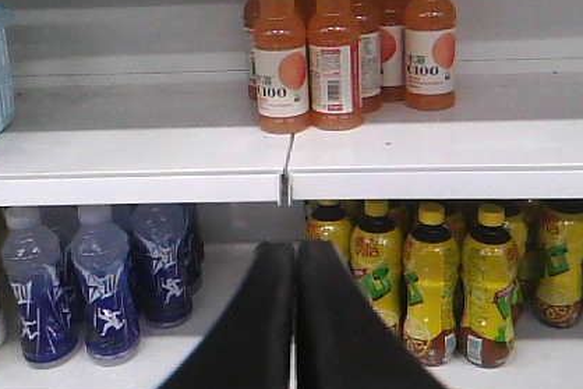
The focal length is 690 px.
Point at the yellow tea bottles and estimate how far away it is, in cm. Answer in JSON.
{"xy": [434, 279], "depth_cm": 82.8}
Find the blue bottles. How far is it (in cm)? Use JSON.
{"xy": [99, 287], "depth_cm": 87.3}
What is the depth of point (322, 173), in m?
0.72
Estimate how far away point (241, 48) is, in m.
1.04
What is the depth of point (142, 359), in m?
0.92
